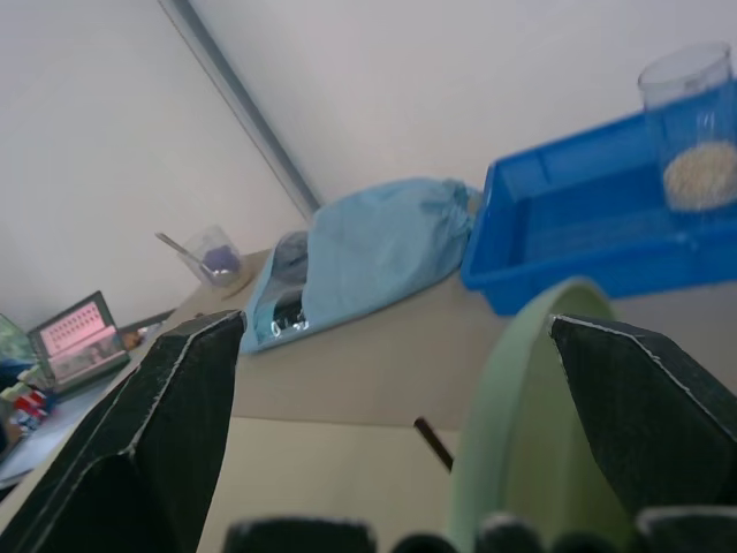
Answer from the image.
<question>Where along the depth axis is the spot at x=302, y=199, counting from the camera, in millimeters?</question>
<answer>about 1006 millimeters</answer>
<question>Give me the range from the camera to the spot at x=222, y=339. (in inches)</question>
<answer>about 3.4 inches</answer>
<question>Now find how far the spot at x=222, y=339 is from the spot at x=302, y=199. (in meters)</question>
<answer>about 0.943 meters</answer>
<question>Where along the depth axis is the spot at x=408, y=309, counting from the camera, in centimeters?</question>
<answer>about 50.3 centimeters</answer>
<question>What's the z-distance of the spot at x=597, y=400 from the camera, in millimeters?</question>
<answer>about 84 millimeters</answer>
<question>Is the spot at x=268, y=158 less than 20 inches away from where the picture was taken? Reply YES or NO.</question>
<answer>NO</answer>
